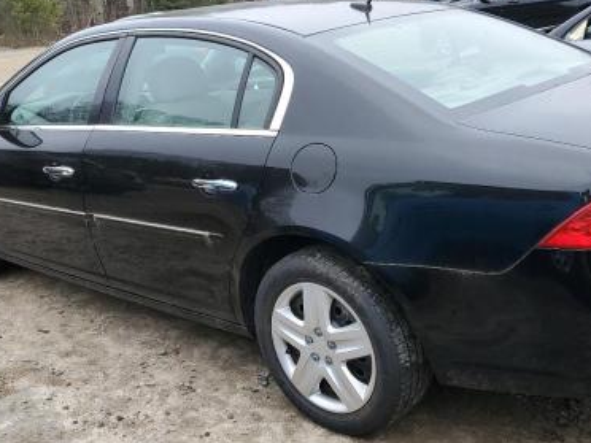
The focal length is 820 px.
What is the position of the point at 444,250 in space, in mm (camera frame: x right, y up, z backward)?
(456, -88, -2495)

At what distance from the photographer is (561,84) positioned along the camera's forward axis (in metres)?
3.07

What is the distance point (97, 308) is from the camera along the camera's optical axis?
439cm

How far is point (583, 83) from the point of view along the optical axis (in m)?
3.09

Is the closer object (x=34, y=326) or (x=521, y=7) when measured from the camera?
(x=34, y=326)

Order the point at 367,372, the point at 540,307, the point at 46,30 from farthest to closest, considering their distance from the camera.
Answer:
the point at 46,30 > the point at 367,372 > the point at 540,307

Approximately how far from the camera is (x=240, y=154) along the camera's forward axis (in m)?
3.03

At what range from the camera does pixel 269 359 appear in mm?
3132

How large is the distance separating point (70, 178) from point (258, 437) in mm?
1511

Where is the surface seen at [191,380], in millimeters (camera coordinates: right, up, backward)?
(-448, -684, -3524)

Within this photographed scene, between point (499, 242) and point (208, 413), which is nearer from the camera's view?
point (499, 242)

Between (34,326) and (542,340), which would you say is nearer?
(542,340)

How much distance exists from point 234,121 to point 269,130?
8.3 inches

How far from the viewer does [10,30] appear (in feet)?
111

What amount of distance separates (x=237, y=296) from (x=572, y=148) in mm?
1414

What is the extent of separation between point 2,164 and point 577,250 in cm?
299

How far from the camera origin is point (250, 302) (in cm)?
320

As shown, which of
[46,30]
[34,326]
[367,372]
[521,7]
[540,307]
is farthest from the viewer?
[46,30]

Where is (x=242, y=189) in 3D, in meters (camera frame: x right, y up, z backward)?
(-0.20, 0.12, -3.00)

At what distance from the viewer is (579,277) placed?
7.52 ft

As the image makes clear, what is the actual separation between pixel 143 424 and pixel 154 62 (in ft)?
5.06

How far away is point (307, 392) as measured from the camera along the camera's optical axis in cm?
304

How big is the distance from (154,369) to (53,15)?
32.1 meters
